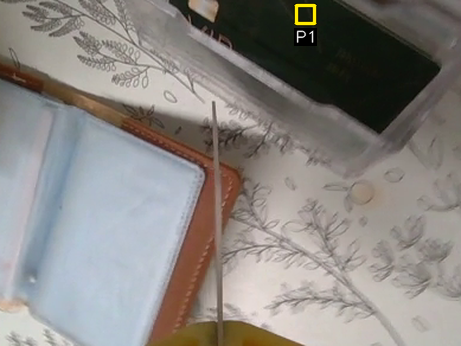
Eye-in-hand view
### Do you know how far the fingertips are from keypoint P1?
About 3.8 in from keypoint P1.

